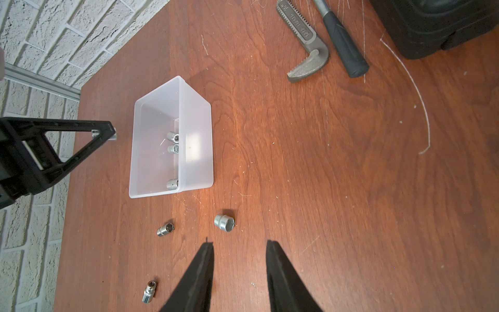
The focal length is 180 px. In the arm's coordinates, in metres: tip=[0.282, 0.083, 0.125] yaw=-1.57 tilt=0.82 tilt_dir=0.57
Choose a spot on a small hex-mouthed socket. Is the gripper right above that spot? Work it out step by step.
Small hex-mouthed socket: pixel (149, 290)
Where the gripper would land: (296, 221)
Error right in the image: about -0.244 m
Error up in the image: about -0.121 m
Image right, in the arm's axes = (cos(yaw), sin(yaw)) = (cos(-1.57), sin(-1.57)) = (0.001, -1.000)
Image up, in the arm's axes = (-sin(yaw), cos(yaw)) = (1.000, 0.001)
Move = error right * image right + error up * image up = -0.244 * (0.001, -1.000) + (-0.121) * (1.000, 0.001) = (-0.121, 0.244) m
New position = tip + move = (0.282, 0.083) + (-0.121, 0.244) = (0.161, 0.327) m
Length of the move = sqrt((-0.121)^2 + 0.244^2) = 0.272 m
Lined up (within 0.02 m)? 0.272 >= 0.02, so no
